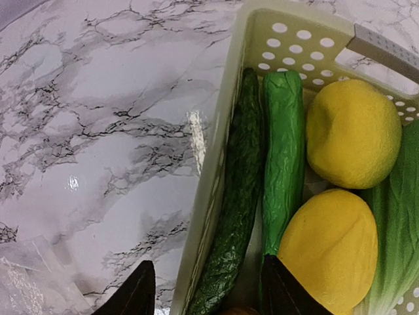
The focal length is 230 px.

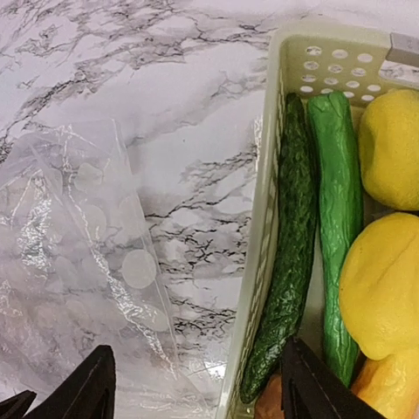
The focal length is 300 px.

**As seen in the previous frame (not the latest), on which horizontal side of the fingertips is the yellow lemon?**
right

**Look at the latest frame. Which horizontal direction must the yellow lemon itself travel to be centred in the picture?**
left

